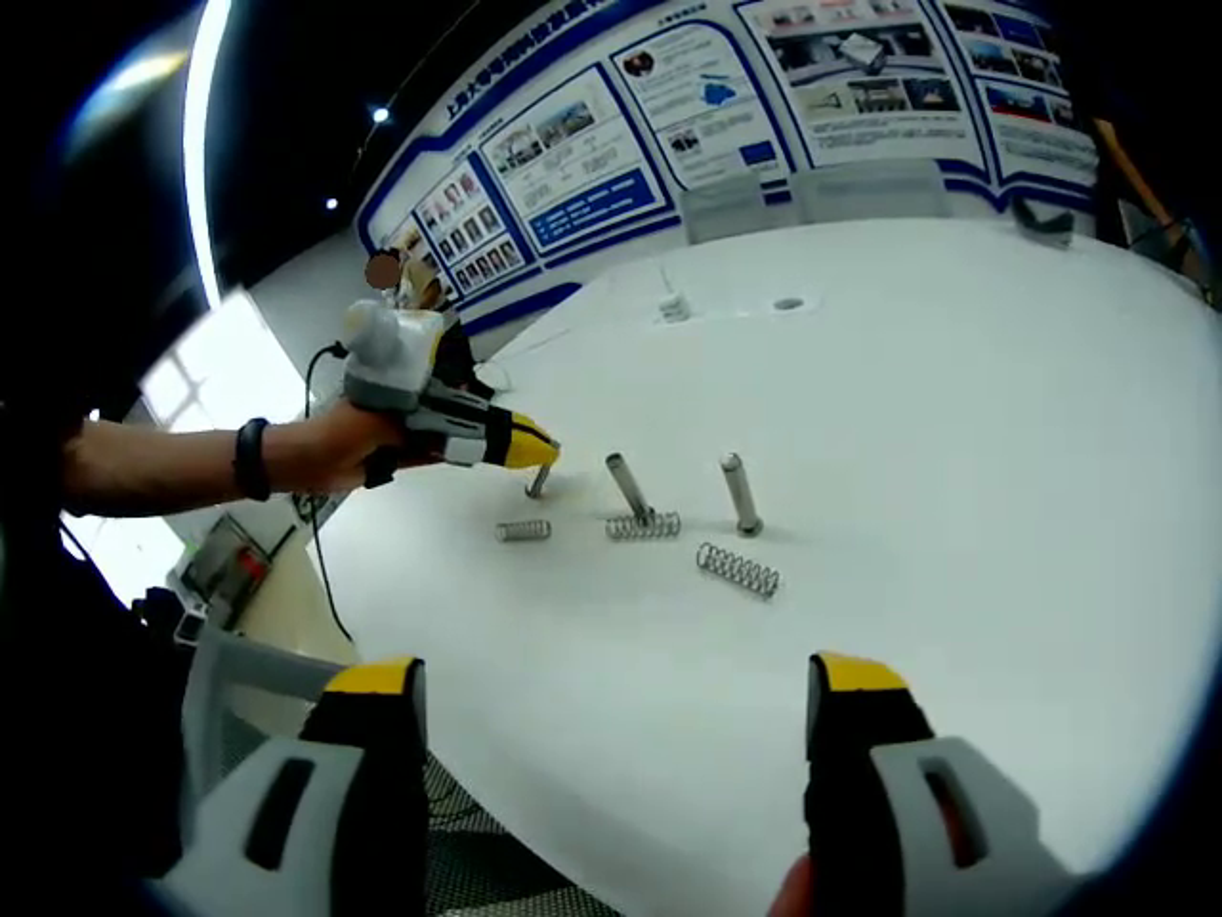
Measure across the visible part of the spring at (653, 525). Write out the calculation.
Physical size ~ 5.4 cm
Edges: (606, 529), (680, 524)
Size in pixels = sqrt((680 - 606)**2 + (529 - 524)**2) = 74 px
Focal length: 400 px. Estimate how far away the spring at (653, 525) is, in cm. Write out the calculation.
Depth = focal length * physical size / size in pixels = 400 * 5.4 / 74 = 29.2 cm
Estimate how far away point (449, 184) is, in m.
2.42
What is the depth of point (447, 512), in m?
0.43
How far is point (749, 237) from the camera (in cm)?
86.9
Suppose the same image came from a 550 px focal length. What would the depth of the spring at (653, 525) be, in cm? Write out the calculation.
Depth = focal length * physical size / size in pixels = 550 * 5.4 / 74 = 40.1 cm
